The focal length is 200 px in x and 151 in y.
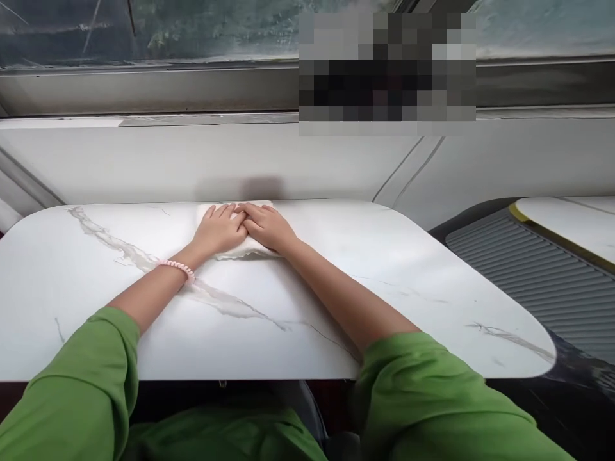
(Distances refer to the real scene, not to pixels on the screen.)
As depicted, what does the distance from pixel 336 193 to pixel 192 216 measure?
0.358m

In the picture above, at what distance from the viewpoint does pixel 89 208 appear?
29.3 cm

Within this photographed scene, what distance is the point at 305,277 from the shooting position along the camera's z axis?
329 mm

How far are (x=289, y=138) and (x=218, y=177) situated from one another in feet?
0.600

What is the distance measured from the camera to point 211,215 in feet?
1.181

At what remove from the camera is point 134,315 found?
15.9 centimetres

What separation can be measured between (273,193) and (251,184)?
0.063 meters

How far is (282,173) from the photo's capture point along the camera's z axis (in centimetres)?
51.2

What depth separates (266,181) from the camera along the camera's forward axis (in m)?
0.496

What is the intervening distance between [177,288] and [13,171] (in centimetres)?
45.2

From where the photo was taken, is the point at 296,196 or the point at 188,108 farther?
the point at 296,196

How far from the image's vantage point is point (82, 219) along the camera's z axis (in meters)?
0.268

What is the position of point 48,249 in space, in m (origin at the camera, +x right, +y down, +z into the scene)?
(-0.412, 0.042, 0.197)

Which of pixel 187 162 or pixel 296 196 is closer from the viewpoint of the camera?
pixel 187 162

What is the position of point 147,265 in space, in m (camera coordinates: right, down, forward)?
(-0.231, 0.076, 0.263)

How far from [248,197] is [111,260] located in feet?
1.151

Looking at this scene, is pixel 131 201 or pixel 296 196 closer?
pixel 131 201

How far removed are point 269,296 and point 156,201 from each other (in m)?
0.343

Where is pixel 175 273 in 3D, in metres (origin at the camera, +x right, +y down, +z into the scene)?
(-0.149, 0.074, 0.224)

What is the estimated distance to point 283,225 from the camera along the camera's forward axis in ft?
1.268

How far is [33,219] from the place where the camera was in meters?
0.214
